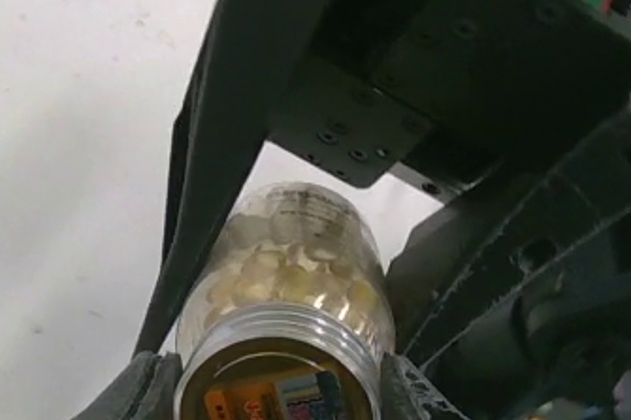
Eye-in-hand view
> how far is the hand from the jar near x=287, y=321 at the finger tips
Close to 0.7 in.
